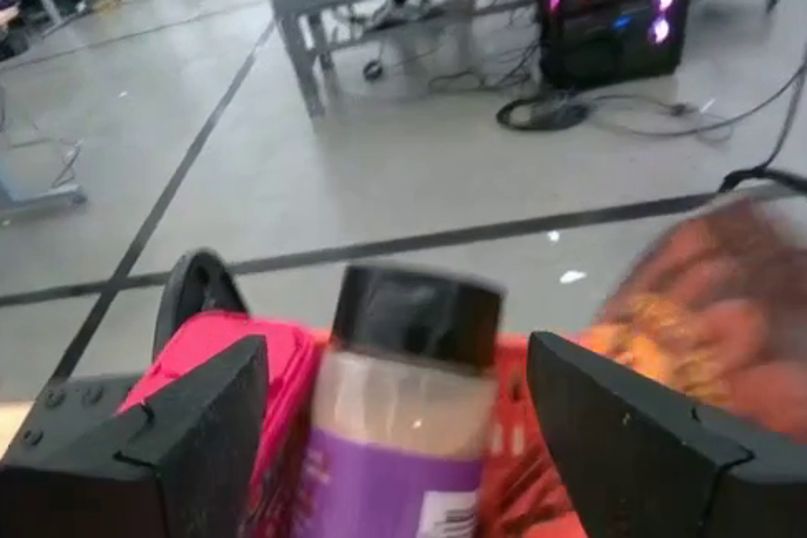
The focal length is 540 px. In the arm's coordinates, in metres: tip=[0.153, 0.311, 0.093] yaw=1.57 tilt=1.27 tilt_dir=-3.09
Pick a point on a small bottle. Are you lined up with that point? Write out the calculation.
Small bottle: at (409, 402)
Going straight down, the gripper lands at: (412, 439)
Error right in the image ≈ 0.001 m
Error up in the image ≈ 0.007 m
Image right, in the arm's axes = (cos(yaw), sin(yaw)) = (cos(1.57), sin(1.57)) = (0.001, 1.000)
Image up, in the arm's axes = (-sin(yaw), cos(yaw)) = (-1.000, 0.001)
Move = error right × image right + error up × image up = 0.001 × (0.001, 1.000) + 0.007 × (-1.000, 0.001) = (-0.007, 0.001) m
Target = tip + move = (0.153, 0.311) + (-0.007, 0.001) = (0.146, 0.312) m
Length of the move = √((-0.007)² + 0.001²) = 0.007 m
Lined up (within 0.02 m)? 0.007 < 0.02, so yes
